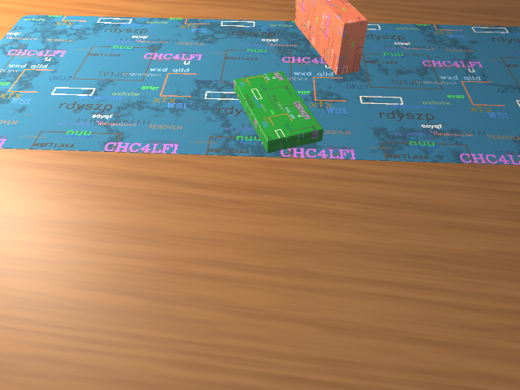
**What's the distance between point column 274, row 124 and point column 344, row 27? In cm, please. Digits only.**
12.9

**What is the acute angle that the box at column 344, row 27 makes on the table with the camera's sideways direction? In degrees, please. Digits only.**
72

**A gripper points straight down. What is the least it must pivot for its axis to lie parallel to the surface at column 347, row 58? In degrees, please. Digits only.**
0

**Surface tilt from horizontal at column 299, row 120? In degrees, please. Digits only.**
0

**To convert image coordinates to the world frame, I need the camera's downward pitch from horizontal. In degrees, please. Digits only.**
47

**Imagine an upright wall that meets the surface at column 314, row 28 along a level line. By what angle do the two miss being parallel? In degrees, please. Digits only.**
0

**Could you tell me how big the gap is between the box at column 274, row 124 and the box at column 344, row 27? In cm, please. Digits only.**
5.9

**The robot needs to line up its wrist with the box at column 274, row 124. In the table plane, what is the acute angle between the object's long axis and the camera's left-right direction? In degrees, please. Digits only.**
71

